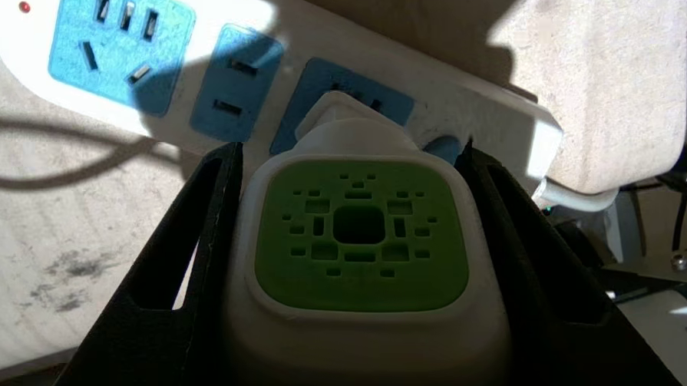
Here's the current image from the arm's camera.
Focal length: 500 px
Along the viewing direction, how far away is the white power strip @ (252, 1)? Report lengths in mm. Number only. 138
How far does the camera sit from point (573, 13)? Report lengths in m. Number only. 0.177
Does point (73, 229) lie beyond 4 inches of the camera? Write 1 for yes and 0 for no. 1
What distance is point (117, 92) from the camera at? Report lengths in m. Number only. 0.144
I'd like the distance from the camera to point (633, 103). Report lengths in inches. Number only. 7.8
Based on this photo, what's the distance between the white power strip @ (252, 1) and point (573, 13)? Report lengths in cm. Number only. 11.1
